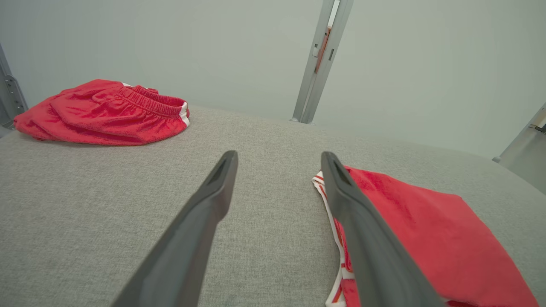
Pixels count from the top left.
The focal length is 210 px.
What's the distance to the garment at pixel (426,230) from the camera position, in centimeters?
The garment at pixel (426,230) sits about 20.7 centimeters away.
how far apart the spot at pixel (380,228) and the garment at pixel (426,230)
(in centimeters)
The distance is about 19.8 centimeters.
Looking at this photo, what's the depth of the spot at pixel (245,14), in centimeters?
Looks like 59.6 centimeters.
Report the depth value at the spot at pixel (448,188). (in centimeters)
34.4 centimeters, roughly.
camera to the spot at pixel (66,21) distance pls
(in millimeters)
The depth is 579 millimeters.
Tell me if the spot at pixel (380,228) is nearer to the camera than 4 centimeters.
no
